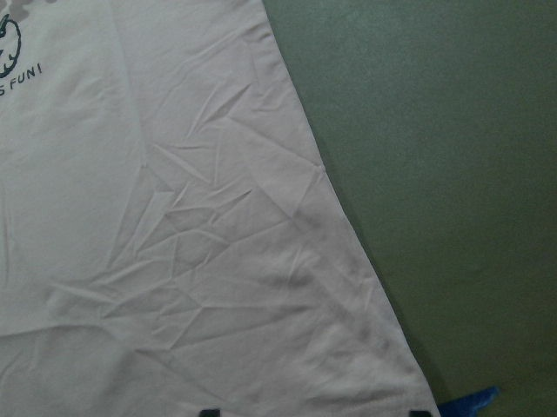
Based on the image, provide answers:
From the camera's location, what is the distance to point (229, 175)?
263mm

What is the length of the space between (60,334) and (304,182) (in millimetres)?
192

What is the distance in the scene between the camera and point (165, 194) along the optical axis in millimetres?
272

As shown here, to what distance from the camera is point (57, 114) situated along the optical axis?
1.037ft

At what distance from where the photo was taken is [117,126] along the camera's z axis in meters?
0.30

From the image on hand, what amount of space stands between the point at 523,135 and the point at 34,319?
329mm

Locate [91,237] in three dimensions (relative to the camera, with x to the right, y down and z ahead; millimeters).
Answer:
(-131, 21, 281)

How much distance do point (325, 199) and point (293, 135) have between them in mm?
48

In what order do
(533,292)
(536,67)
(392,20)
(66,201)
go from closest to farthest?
(533,292) → (536,67) → (392,20) → (66,201)

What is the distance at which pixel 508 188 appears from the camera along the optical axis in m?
0.21

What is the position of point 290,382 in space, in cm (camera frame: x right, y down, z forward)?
(0.6, 9.7, 22.2)

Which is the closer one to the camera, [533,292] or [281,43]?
[533,292]

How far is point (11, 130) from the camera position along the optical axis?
1.069 feet

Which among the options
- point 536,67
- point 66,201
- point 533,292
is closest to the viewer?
point 533,292

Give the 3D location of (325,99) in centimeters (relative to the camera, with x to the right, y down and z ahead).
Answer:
(2.9, -6.9, 25.7)

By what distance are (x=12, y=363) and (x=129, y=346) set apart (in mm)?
93

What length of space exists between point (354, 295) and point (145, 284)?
13.4cm

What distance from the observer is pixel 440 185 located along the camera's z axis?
22.5 cm

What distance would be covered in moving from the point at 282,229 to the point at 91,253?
13.7 centimetres

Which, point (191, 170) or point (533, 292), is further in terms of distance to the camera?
point (191, 170)

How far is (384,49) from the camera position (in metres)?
0.25

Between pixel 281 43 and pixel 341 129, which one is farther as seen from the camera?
pixel 281 43

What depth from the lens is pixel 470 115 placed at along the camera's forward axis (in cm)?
22.9
